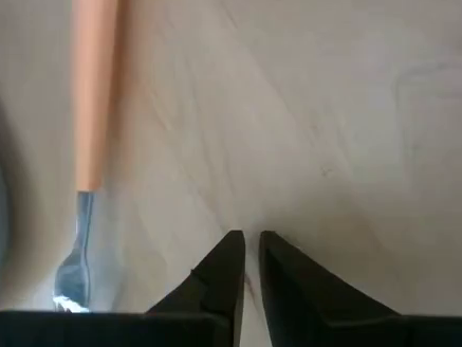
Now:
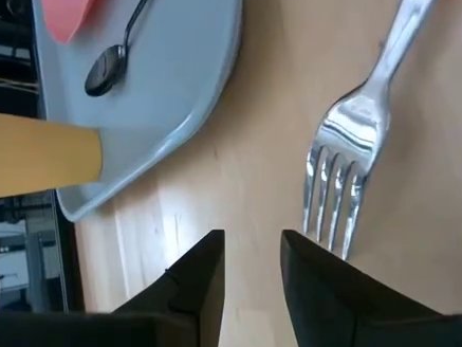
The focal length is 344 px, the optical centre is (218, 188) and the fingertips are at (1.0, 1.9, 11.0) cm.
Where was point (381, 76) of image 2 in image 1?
[81, 248]
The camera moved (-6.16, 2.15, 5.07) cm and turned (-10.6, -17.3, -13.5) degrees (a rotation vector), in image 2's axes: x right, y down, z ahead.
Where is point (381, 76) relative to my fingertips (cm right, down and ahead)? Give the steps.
Match in image 1: (81, 248)
Lens distortion: small
With the camera's turn undone = (81, 248) rotated by (10.6, 17.3, 13.5) degrees = (189, 163)
Disparity in x = 189 - 381 = -192 px
Pixels from centre = 189 - 218 = -29 px
Depth = (focal length · move right - pixels from centre · move ahead) / disparity = (344 · (-6.16) - (-29) · 5.07) / (-192) = (-2119.04 - (-147.03)) / (-192) = -1972.01 / (-192) = 10.3 cm
Right of the camera = (x - centre x) · depth / focal length = (381 - 218) · 10.3 / 344 = 4.9 cm
Down from the camera = (y - centre y) · depth / focal length = (76 - 188) · 10.3 / 344 = -3.4 cm
Offset = (right, down, depth) - fingertips = (4.9, -3.4, 10.3) - (1.0, 1.9, 11.0) = (3.9, -5.3, -0.7) cm
Would closing now pinch that exact spot? no
